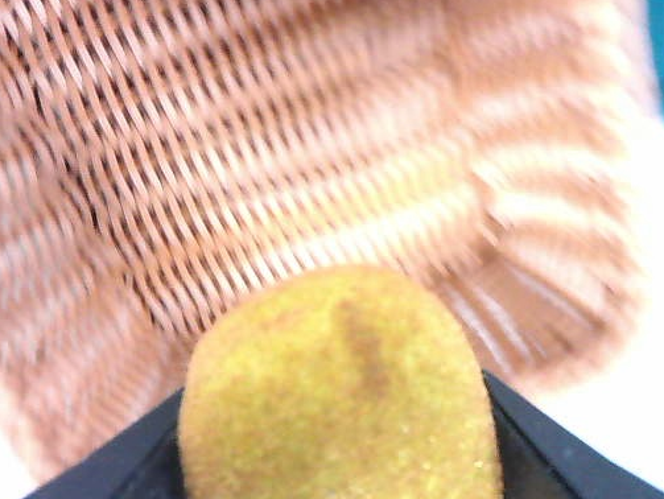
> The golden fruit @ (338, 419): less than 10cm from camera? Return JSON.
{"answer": true}
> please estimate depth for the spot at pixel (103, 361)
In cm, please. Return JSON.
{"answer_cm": 20.7}
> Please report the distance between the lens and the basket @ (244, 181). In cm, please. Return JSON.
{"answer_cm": 20.6}
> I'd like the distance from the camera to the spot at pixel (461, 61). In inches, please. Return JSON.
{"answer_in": 7.3}
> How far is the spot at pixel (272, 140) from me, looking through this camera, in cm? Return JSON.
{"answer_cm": 20.2}
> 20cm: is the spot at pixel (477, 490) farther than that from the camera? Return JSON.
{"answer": false}
